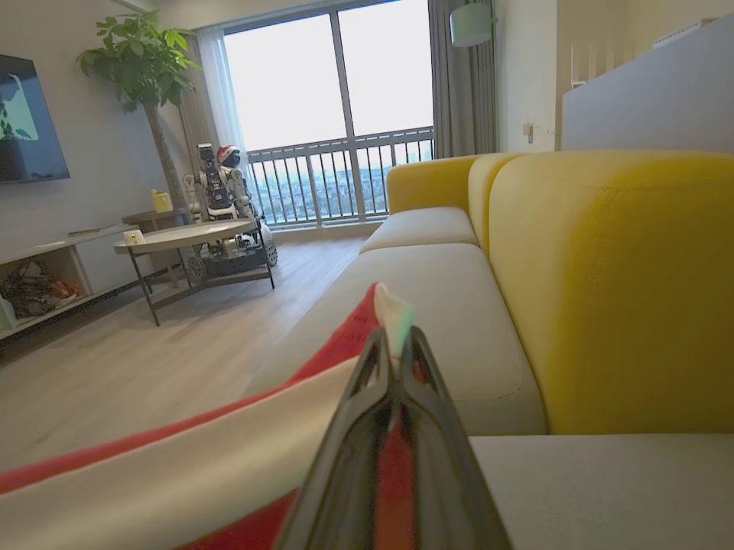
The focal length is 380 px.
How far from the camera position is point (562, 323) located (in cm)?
53.9

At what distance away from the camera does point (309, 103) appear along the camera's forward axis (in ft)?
12.873

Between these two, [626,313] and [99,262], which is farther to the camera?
[99,262]

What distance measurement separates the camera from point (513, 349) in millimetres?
703

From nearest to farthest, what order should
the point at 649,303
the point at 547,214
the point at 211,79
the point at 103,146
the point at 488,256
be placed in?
1. the point at 649,303
2. the point at 547,214
3. the point at 488,256
4. the point at 103,146
5. the point at 211,79

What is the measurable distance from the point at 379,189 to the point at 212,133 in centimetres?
176.2

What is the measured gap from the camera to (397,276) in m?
1.210

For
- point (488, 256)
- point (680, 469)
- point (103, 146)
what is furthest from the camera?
point (103, 146)

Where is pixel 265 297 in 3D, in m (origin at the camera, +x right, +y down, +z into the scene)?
(-0.633, 0.146, 2.414)

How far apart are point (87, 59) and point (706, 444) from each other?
12.788ft

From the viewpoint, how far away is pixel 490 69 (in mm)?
3265

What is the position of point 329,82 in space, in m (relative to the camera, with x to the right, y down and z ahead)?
(-0.359, -1.860, 3.832)

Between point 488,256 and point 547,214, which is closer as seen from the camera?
point 547,214

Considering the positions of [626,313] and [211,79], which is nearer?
[626,313]

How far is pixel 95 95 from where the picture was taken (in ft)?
9.829

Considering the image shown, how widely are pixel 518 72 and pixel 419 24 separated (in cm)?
161.6

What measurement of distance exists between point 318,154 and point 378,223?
936 millimetres

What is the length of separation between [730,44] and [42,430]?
2070 mm

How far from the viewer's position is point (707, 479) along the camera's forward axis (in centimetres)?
34.0

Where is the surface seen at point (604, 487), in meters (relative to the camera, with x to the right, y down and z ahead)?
(0.240, 0.215, 0.347)

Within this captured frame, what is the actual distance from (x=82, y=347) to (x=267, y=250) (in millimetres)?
1437

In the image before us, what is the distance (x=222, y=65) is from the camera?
12.636 feet

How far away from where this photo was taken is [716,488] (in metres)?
0.326
